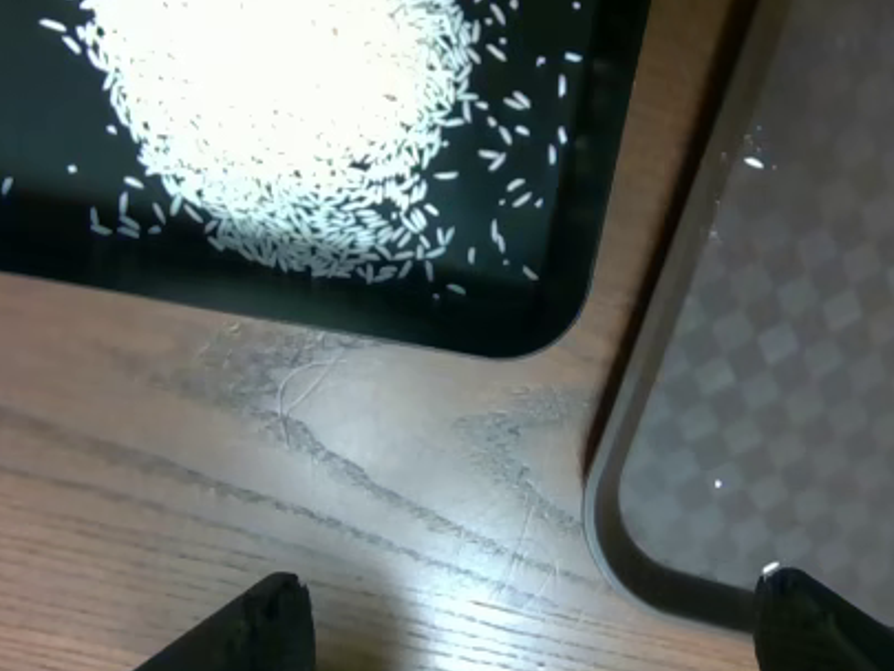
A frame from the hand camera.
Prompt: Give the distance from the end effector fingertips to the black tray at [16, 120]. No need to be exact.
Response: 0.23 m

